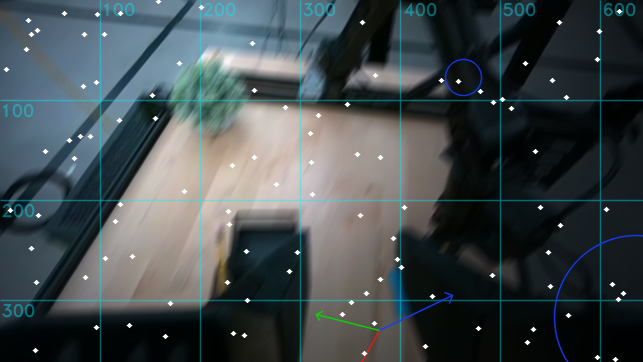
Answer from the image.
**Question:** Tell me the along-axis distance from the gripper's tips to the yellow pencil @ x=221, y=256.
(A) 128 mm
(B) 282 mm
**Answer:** B

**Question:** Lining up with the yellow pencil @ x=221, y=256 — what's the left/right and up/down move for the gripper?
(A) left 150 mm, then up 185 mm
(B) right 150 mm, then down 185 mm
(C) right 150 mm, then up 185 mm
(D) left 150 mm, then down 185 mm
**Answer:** D

